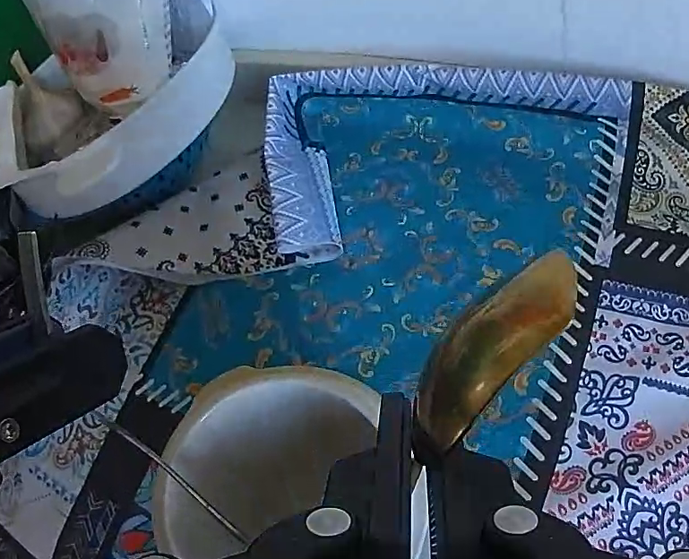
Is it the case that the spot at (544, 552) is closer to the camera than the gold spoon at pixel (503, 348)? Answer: Yes.
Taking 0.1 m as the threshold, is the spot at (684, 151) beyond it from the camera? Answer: Yes.
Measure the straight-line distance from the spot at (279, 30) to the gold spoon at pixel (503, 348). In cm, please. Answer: About 33.3 cm.
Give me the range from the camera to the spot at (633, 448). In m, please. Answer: About 0.216 m.
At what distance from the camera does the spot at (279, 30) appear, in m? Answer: About 0.361 m.
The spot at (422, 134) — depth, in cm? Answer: About 35.4 cm.
